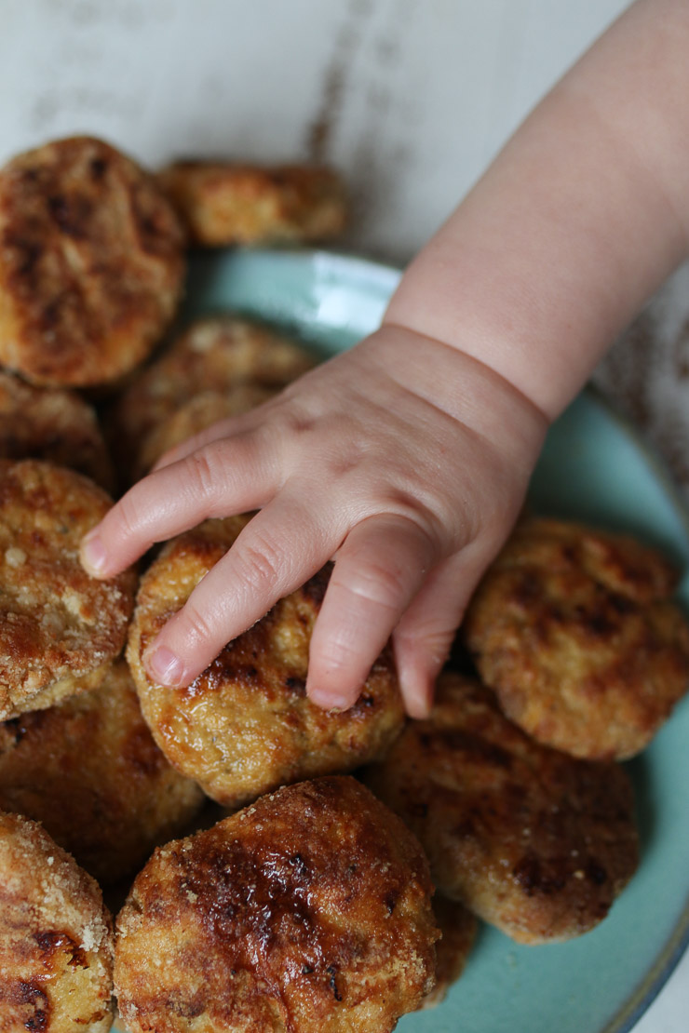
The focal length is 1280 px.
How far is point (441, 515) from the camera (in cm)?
24.3
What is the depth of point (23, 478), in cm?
25.0
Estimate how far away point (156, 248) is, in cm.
30.5
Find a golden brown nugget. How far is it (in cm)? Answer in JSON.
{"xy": [251, 687], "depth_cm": 23.5}
